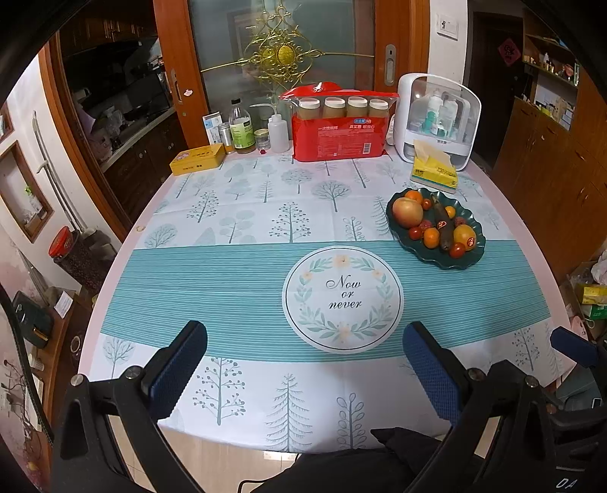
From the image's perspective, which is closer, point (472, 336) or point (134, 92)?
point (472, 336)

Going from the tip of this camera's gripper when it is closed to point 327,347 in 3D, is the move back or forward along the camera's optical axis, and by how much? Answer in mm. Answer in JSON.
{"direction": "forward", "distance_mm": 192}

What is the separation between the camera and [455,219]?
0.45 metres

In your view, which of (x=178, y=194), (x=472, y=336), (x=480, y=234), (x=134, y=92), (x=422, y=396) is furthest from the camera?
(x=134, y=92)

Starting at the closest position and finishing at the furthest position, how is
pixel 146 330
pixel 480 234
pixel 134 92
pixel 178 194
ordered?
1. pixel 146 330
2. pixel 480 234
3. pixel 178 194
4. pixel 134 92

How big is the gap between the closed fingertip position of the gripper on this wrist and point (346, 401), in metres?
0.22

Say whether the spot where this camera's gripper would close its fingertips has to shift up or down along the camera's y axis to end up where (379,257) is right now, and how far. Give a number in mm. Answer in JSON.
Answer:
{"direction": "up", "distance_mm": 35}

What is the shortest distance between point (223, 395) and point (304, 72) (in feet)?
2.89

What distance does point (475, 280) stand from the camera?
36.7 cm

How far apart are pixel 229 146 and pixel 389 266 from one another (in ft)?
2.16

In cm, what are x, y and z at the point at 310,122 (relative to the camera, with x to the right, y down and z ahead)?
(2.2, -35.1, 53.5)

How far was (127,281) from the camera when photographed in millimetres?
418

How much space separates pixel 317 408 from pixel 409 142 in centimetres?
68.7

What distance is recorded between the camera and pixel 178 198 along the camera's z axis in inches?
23.39

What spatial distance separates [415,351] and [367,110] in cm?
64.2

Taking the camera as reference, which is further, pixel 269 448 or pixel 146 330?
pixel 146 330

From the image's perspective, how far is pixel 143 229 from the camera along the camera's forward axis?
1.716ft

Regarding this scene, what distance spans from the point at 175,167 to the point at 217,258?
460 millimetres

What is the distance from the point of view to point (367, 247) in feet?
1.43

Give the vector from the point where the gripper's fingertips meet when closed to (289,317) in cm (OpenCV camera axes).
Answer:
(-1.9, 6.0, 22.6)

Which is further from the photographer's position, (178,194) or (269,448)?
(178,194)

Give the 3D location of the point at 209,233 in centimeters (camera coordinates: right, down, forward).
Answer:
(-20.5, -5.3, 48.9)

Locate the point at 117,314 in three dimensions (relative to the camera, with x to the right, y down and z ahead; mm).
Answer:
(-389, 119, 366)

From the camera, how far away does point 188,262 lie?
0.44 meters

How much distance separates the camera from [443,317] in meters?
0.33

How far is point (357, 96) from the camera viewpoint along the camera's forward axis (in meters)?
0.51

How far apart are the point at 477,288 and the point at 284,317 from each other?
0.37m
